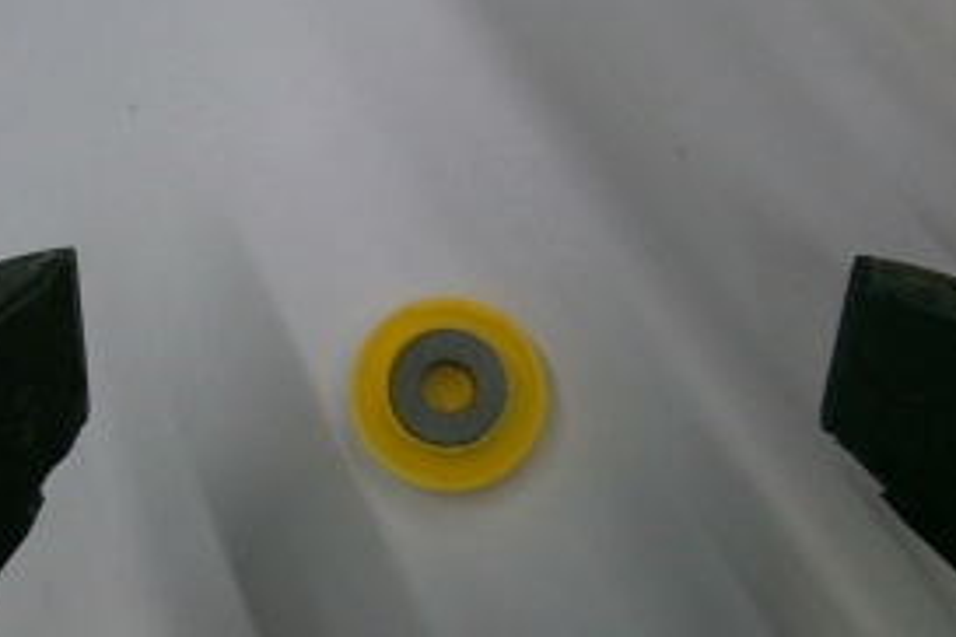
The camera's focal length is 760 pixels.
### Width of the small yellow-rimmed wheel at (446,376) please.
roughly 3.0 cm

